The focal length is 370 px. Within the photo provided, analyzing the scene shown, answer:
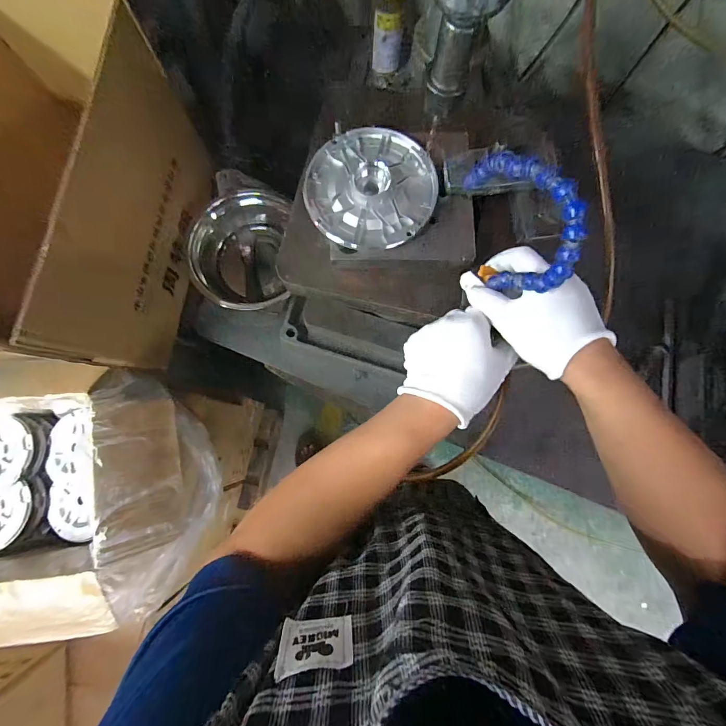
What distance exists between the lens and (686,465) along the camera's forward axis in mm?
290

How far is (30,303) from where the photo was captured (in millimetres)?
409

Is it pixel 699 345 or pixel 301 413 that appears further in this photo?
pixel 301 413

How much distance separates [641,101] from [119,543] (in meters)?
1.35

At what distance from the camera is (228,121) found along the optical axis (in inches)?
27.66

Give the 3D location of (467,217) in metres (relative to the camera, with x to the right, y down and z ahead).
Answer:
(0.108, -0.150, 0.386)

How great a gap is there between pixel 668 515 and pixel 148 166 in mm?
736

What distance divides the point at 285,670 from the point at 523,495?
4.314 feet

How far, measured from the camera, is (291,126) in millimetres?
789

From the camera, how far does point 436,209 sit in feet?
1.27

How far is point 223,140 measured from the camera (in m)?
0.73

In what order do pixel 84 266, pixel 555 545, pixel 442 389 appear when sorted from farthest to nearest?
pixel 555 545, pixel 84 266, pixel 442 389

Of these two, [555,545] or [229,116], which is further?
[555,545]

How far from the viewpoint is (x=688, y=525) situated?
0.946ft

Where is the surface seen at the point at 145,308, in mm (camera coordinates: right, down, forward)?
(-355, -89, 606)

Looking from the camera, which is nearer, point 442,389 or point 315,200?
point 442,389

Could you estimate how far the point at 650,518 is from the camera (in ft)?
1.02

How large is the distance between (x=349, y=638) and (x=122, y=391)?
1.751ft

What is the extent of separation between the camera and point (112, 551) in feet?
1.76

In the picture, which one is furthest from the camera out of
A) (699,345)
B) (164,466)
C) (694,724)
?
(699,345)

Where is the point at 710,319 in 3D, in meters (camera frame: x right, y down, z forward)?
(0.626, -0.078, 0.670)

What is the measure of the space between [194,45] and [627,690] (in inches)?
36.03

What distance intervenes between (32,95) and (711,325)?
47.10 inches
